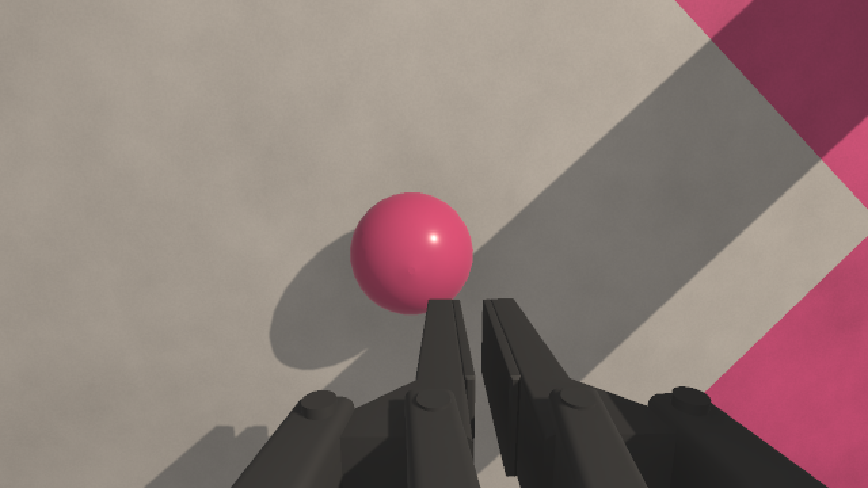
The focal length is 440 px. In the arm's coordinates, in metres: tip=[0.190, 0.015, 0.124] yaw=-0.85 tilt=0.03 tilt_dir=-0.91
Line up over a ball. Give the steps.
Ball: pixel (411, 252)
Going straight down, the gripper lands at: (455, 286)
Gap right in the image ≈ -0.014 m
Gap up in the image ≈ 0.013 m
Image right, in the arm's axes = (cos(yaw), sin(yaw)) = (cos(-0.85), sin(-0.85)) = (0.660, -0.751)
Image up, in the arm's axes = (-sin(yaw), cos(yaw)) = (0.751, 0.660)
Move = gap right × image right + gap up × image up = -0.014 × (0.660, -0.751) + 0.013 × (0.751, 0.660) = (0.001, 0.019) m
Target = tip + move = (0.190, 0.015) + (0.001, 0.019) = (0.191, 0.034) m
Distance to move = √(0.001² + 0.019²) = 0.019 m
Lined up before moving (within 0.02 m)? 0.019 < 0.02, so yes
